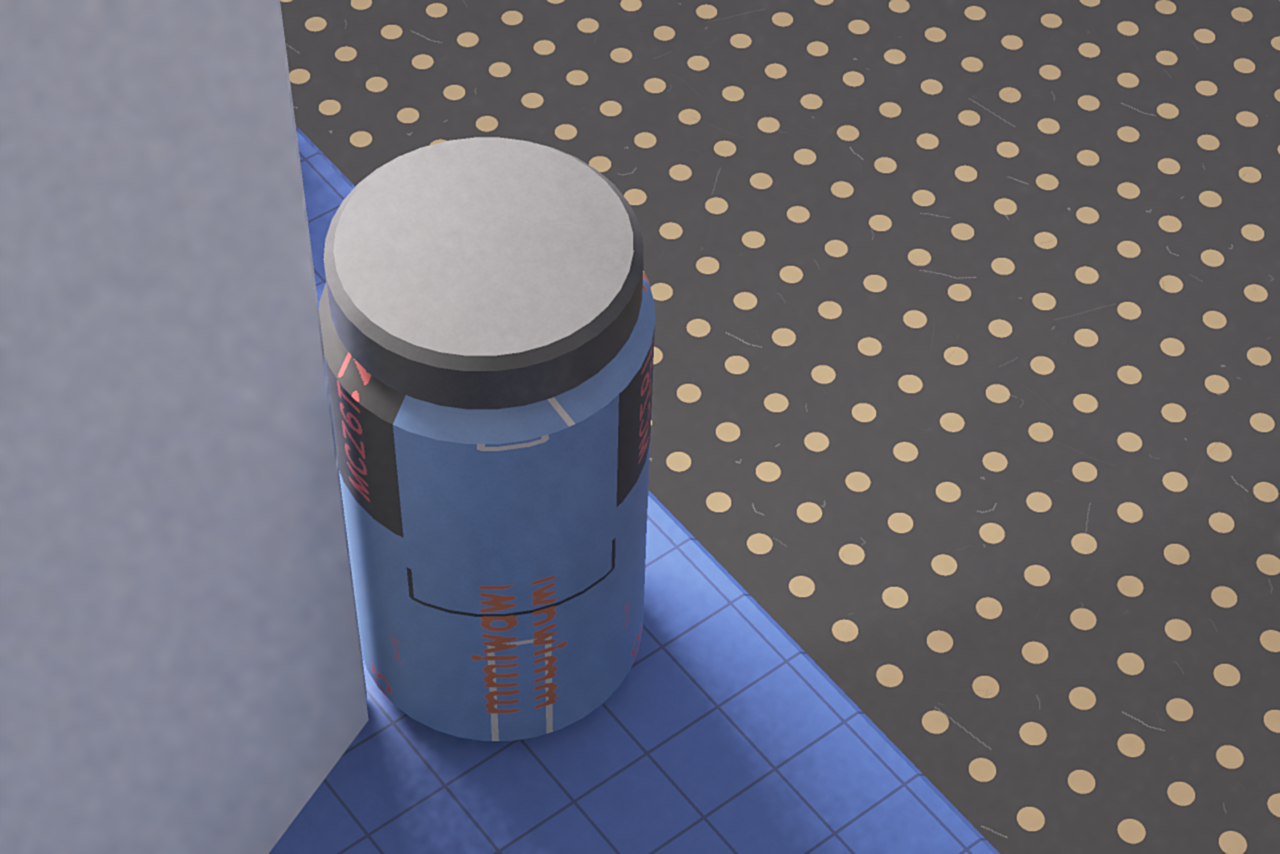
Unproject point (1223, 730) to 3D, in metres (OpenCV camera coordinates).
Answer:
(0.368, 0.191, 1.499)

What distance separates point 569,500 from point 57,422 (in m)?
0.13

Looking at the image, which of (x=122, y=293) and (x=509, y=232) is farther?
(x=509, y=232)

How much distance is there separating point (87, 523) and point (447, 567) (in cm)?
10.6

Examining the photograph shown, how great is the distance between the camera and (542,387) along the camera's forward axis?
43.9cm

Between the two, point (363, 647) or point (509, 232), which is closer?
point (509, 232)

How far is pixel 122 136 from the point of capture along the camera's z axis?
13.69 inches

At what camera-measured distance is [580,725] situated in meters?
0.54

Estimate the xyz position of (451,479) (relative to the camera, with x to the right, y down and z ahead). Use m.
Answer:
(-0.036, 0.010, 0.453)

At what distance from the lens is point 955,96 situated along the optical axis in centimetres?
185.9

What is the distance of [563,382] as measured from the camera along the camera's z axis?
0.44 metres

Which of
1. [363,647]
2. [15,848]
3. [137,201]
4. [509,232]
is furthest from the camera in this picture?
[363,647]

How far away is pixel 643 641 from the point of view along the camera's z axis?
551 mm

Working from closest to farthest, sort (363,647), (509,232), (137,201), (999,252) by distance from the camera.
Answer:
(137,201), (509,232), (363,647), (999,252)

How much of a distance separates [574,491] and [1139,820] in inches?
42.06

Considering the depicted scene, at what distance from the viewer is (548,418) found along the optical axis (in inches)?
17.55

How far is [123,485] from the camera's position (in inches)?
15.37

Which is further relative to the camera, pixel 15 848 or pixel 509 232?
pixel 509 232

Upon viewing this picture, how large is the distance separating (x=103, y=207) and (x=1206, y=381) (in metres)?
1.41

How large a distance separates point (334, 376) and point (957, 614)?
3.726ft

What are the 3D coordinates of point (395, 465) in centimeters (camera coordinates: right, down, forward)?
(-4.7, 0.7, 45.7)

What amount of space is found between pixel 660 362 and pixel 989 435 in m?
0.24

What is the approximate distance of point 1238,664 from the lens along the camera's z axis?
5.023 ft
